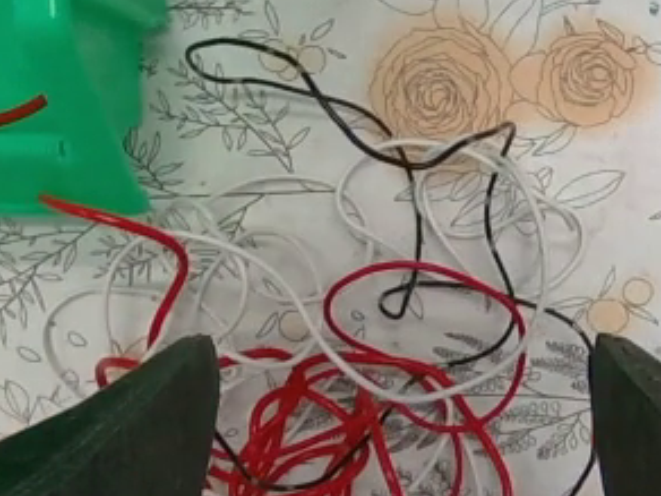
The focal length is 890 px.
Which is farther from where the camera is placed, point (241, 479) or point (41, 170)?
point (241, 479)

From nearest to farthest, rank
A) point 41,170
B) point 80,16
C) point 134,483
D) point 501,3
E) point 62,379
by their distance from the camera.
point 134,483 → point 80,16 → point 41,170 → point 501,3 → point 62,379

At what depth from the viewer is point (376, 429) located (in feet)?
0.837

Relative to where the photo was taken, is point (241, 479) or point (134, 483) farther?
point (241, 479)

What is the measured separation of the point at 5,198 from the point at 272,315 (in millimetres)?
78

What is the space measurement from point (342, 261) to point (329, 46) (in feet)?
0.200

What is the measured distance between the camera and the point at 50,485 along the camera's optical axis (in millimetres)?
86

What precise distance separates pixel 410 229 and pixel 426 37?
54 mm

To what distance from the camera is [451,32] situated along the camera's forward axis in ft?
0.808

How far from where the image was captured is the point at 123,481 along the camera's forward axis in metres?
0.104

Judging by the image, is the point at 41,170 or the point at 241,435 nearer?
the point at 41,170

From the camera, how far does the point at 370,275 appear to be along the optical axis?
0.255 meters

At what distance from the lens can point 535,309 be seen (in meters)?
0.249

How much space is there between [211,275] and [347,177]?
0.049 meters

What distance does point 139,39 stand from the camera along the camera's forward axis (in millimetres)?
254

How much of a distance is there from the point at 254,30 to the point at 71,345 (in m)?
0.106

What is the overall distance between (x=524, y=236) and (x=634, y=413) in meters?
0.132

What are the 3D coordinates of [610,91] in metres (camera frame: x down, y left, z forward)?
(-0.043, -0.078, 0.241)

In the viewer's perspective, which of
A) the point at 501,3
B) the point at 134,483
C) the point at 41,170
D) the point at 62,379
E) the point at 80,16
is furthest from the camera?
the point at 62,379

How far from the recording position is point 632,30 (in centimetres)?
23.9

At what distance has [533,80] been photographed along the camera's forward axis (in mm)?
244

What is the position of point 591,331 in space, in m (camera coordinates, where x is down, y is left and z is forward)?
(0.024, -0.074, 0.247)

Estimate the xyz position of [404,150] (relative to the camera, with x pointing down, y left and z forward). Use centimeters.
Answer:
(-2.7, -2.1, 25.1)
